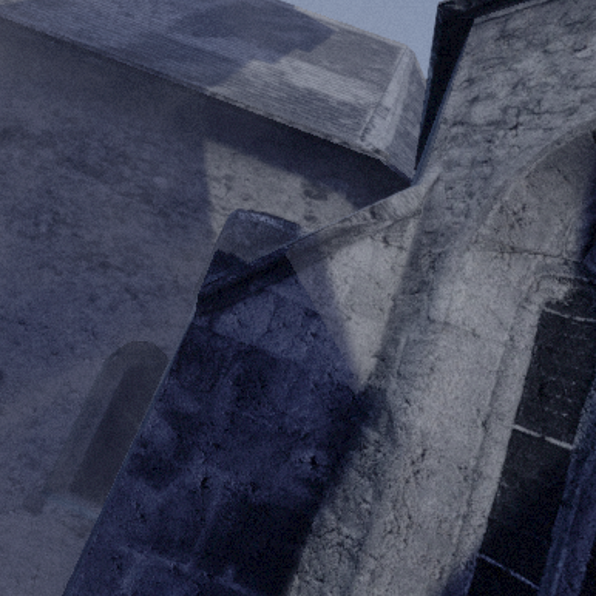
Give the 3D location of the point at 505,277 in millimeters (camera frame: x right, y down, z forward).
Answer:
(1197, -137, 2850)

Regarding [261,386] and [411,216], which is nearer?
[261,386]

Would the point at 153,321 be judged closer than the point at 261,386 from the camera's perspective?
No

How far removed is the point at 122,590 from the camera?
9.34ft

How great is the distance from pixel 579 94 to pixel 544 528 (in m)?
2.26

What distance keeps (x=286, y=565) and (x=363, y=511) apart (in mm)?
593

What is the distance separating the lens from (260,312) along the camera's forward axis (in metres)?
2.96

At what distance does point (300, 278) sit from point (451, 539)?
1.57 metres

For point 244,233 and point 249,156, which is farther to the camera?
point 249,156

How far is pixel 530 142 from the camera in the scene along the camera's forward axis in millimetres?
2741

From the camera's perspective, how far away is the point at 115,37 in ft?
22.4

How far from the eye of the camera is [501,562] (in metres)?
2.64

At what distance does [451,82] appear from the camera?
353cm

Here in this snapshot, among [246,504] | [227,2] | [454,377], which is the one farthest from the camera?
[227,2]

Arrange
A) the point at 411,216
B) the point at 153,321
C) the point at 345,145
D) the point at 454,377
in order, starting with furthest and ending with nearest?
the point at 153,321 → the point at 345,145 → the point at 411,216 → the point at 454,377

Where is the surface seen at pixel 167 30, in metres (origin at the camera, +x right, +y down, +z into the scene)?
(-2.15, -4.42, 7.58)

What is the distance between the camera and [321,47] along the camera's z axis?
29.4ft

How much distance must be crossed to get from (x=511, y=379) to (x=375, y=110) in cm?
554

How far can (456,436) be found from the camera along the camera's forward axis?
276 cm

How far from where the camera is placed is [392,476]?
9.02 feet

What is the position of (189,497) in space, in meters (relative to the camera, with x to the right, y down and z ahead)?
(-0.60, 1.07, 2.91)

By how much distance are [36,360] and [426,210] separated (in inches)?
204

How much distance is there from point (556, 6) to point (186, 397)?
3.34m
